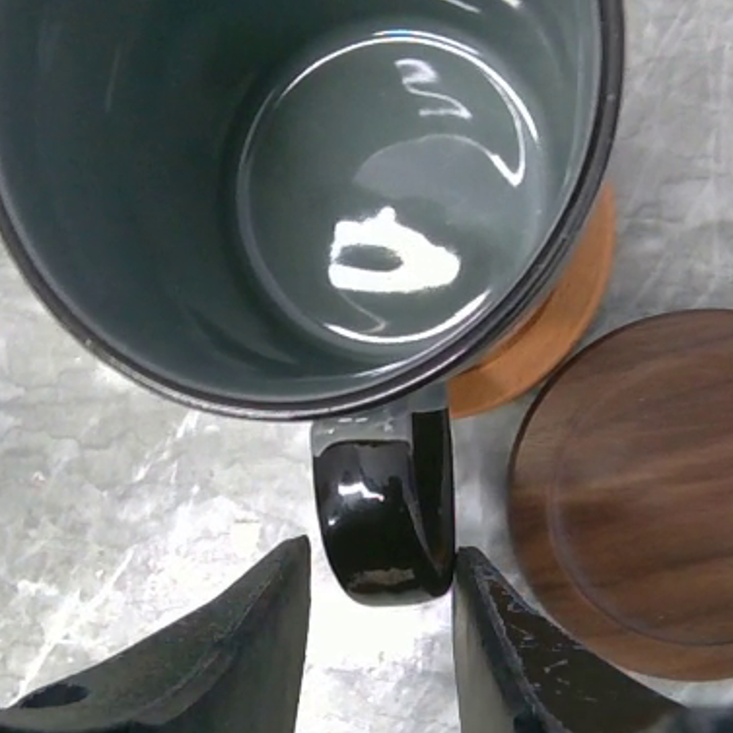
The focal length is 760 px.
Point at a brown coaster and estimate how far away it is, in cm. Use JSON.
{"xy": [706, 475], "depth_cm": 18.1}
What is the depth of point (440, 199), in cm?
17.6
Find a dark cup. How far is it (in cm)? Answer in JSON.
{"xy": [286, 210], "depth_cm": 17.7}
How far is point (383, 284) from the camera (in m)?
0.179
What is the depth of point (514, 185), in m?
0.173
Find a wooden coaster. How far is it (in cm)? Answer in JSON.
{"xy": [523, 358], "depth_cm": 18.3}
